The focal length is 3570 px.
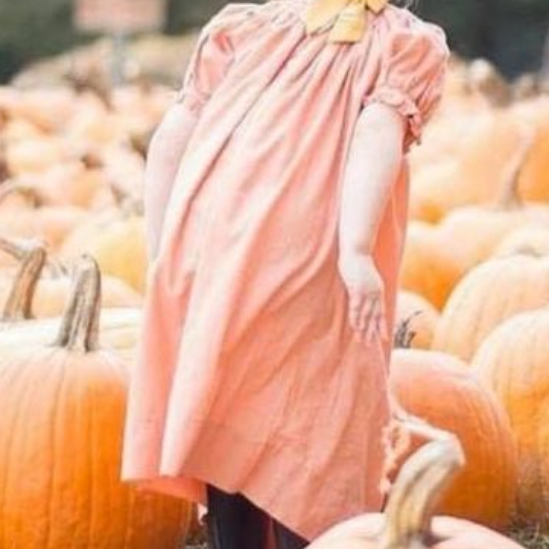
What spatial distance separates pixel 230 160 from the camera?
486 cm

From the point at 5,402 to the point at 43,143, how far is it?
647 cm

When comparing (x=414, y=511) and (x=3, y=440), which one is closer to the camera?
(x=414, y=511)

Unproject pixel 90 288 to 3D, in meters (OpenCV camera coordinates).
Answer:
(-0.26, 0.02, 5.14)

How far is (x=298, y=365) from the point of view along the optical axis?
4766 mm

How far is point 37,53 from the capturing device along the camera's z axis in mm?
34032

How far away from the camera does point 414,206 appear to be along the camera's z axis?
9.12m

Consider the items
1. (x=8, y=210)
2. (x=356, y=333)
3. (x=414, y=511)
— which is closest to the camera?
(x=414, y=511)

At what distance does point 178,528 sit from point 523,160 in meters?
3.27

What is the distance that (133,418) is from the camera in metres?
4.83

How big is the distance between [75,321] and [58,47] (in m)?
28.7

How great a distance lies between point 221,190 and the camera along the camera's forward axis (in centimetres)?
483

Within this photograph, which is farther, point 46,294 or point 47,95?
point 47,95

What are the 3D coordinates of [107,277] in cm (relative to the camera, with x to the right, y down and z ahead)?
(-32, 1, 682)

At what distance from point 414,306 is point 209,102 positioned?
160 centimetres

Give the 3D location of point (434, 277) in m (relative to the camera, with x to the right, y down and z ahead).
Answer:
(0.33, 0.01, 7.45)

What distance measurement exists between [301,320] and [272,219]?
0.46 ft

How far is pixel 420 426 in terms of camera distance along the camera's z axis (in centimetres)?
382

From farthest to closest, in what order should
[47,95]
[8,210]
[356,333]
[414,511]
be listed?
[47,95], [8,210], [356,333], [414,511]

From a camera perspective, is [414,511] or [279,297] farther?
[279,297]

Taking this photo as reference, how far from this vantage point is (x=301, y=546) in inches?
191

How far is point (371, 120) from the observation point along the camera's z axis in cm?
468

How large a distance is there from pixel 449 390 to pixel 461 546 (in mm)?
1617
